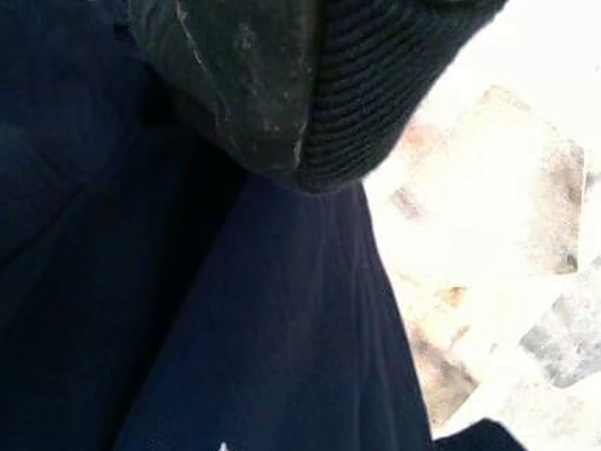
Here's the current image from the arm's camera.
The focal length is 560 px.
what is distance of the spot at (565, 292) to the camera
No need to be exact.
90 centimeters.
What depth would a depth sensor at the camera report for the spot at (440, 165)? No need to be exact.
79 centimeters.
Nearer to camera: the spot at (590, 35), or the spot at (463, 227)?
The spot at (590, 35).
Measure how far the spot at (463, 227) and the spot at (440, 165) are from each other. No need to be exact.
11 centimeters.
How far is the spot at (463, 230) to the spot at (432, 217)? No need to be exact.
5 centimeters.
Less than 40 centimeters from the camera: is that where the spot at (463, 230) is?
No.
